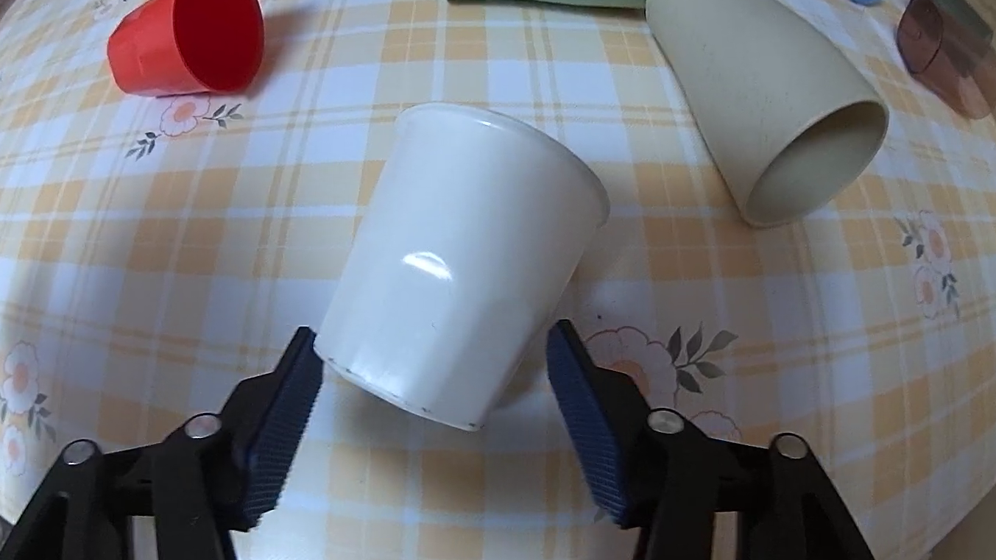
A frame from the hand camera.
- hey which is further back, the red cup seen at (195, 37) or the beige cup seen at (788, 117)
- the red cup
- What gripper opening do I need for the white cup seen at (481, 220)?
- 2.0 inches
